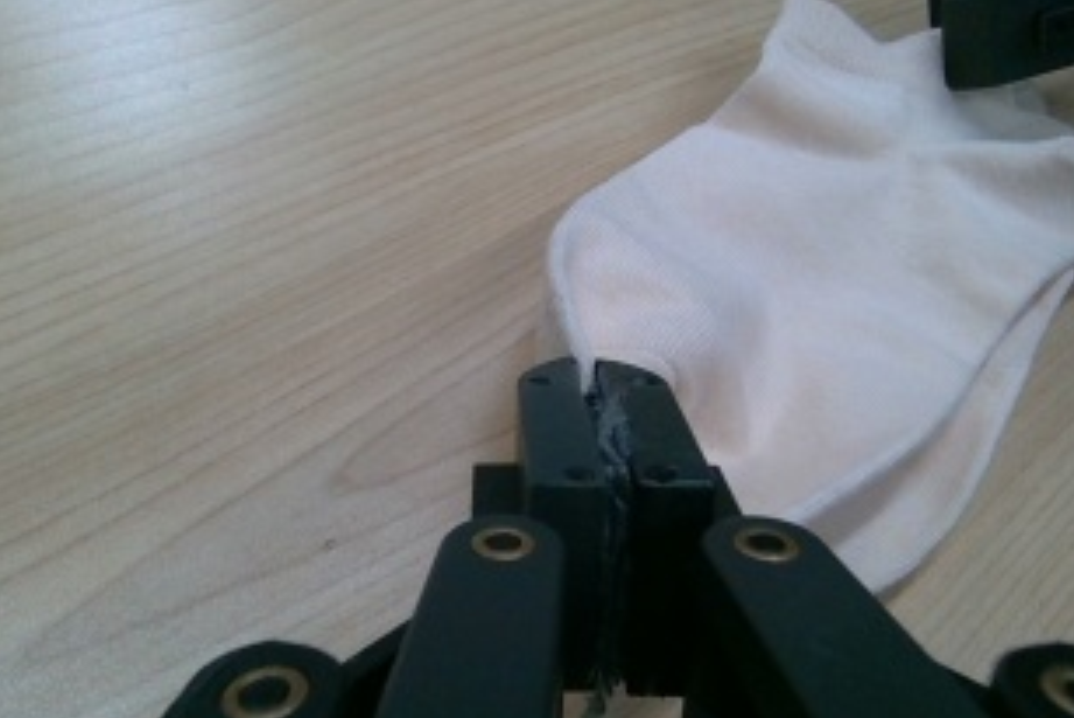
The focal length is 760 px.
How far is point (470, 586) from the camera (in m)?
0.068
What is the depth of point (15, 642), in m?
0.108
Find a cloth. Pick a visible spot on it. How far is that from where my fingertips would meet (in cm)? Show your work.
Where the fingertips would meet: at (575, 464), depth: about 11.4 cm
Cloth: at (823, 264), depth: about 16.3 cm
Ahead = object depth - fingertip depth = 16.3 - 11.4 = 4.9 cm
Right of the fingertips: about 5.8 cm
Down from the fingertips: about -4.0 cm
Straight-line distance = sqrt(ahead^2 + right^2 + down^2) = sqrt(4.9^2 + 5.8^2 + (-4.0)^2) = 8.6 cm
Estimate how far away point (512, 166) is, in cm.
17.2
